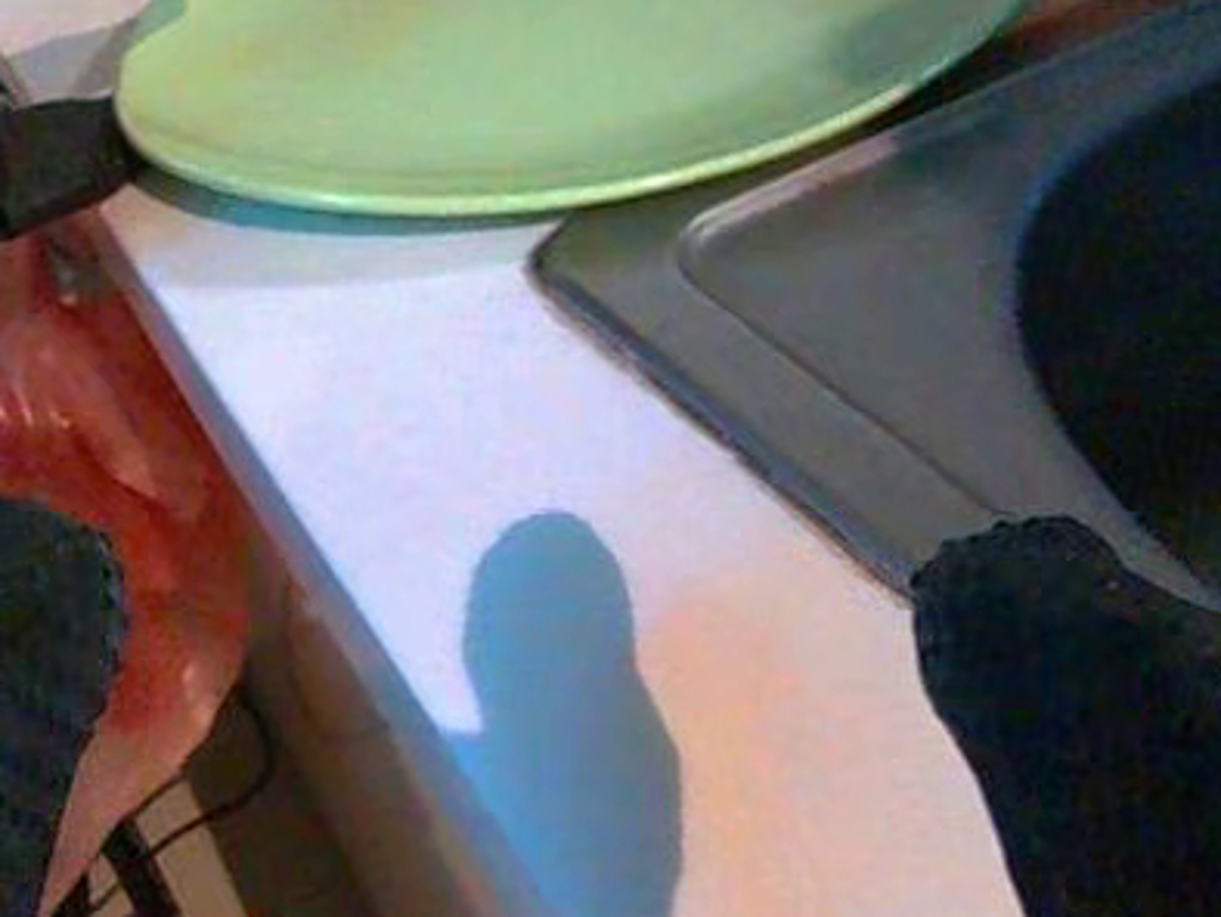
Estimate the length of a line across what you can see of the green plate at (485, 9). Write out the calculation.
Real span ≈ 22.3 cm
Edge pixels: (147, 9), (1014, 9)
Span in pixels = 1014 - 147 = 867 px
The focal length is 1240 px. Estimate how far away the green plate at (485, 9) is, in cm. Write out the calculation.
Distance = focal length * real span / span in pixels = 1240 * 22.3 / 867 = 31.9 cm
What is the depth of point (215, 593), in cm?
48.9
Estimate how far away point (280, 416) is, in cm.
23.3
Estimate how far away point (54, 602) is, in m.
0.090
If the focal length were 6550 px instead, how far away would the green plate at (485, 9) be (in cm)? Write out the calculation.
Distance = focal length * real span / span in pixels = 6550 * 22.3 / 867 = 168.5 cm
